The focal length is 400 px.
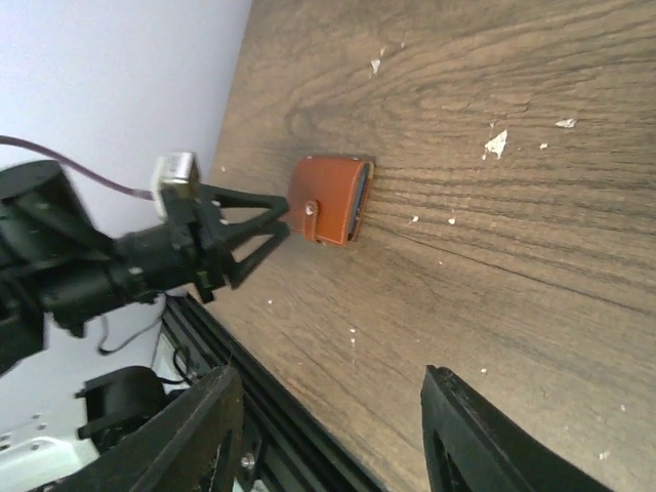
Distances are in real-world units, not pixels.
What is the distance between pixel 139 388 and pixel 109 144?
15.79 inches

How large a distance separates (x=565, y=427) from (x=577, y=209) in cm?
11.8

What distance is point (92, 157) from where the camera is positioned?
613 mm

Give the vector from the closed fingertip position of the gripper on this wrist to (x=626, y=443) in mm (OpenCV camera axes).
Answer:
(141, 59, 93)

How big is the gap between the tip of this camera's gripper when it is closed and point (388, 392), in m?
0.226

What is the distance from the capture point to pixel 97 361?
2.261 feet

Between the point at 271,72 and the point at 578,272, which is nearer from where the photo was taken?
the point at 578,272

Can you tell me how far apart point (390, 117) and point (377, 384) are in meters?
0.224

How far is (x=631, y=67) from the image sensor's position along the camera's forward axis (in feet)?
0.689

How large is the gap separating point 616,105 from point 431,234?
0.132 meters

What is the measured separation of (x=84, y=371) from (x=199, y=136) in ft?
1.481

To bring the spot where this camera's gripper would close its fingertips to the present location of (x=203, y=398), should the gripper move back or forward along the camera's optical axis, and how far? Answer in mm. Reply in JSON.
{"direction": "back", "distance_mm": 22}

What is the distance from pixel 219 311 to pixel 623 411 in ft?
1.518

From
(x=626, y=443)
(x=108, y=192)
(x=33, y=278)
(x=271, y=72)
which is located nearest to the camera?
(x=626, y=443)

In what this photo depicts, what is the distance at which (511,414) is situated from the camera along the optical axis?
23.1 centimetres

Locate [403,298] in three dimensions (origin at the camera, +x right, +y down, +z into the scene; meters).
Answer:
(0.059, 0.040, 0.307)

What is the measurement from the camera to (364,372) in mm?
326

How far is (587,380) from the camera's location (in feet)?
0.670

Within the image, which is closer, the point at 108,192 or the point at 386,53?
the point at 386,53

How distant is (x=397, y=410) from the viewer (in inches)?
11.59

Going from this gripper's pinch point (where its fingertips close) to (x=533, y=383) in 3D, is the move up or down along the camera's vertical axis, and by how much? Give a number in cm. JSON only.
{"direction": "down", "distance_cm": 4.4}

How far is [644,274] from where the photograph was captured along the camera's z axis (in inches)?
7.59

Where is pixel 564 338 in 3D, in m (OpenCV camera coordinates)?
(0.130, 0.050, 0.215)

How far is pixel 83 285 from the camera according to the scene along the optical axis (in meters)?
0.296

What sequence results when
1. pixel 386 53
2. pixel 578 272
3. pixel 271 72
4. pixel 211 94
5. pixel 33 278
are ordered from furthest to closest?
pixel 211 94, pixel 271 72, pixel 386 53, pixel 33 278, pixel 578 272

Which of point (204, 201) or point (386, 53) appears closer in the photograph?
point (204, 201)

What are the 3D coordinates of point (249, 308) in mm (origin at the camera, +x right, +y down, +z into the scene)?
(-93, 76, 488)
